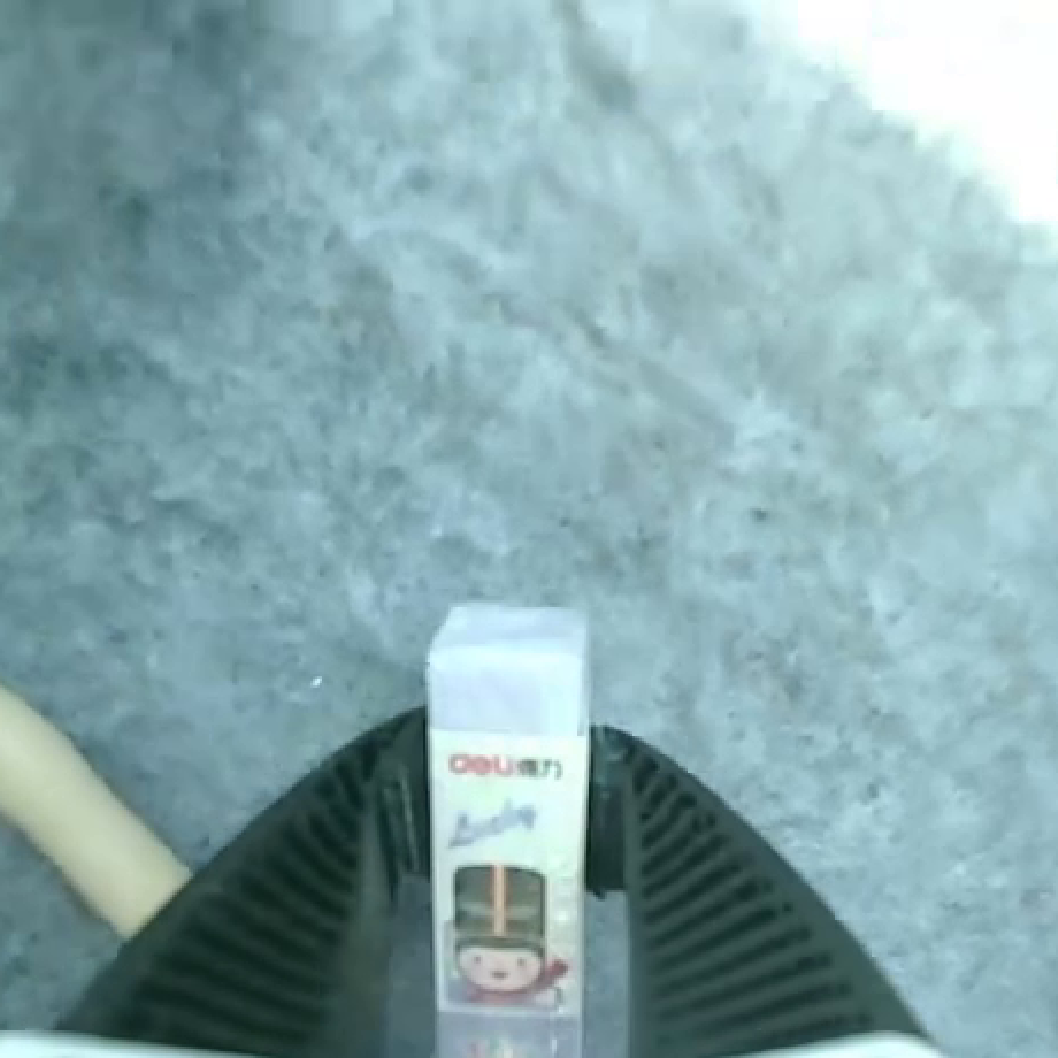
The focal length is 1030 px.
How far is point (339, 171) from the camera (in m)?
0.119
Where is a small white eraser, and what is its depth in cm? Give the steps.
Location: (507, 808)
Edges: (431, 854), (585, 854)
Apparent size = 585 − 431 = 154 px
True size ≈ 1.7 cm
Distance = focal length × true size / apparent size = 1030 × 1.7 / 154 = 11.4 cm
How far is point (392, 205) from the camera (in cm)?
12.0
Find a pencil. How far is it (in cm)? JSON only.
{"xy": [47, 792], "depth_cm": 12.5}
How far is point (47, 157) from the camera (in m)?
0.117
